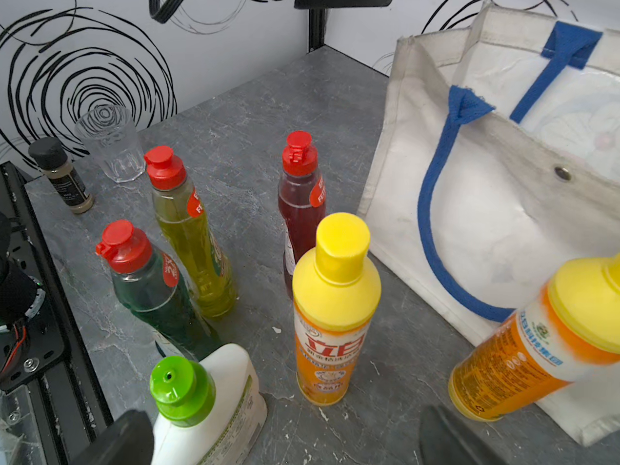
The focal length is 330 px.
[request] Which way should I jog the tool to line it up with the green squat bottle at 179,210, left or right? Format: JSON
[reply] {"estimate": "left"}
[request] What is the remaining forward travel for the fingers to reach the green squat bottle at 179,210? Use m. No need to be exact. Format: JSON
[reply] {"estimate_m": 0.20}
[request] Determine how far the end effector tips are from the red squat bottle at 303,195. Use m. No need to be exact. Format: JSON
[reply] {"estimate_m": 0.21}
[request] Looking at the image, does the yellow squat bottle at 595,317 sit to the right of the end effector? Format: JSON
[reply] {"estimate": true}
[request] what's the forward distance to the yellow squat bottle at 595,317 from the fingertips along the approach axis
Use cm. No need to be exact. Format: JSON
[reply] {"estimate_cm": 8}
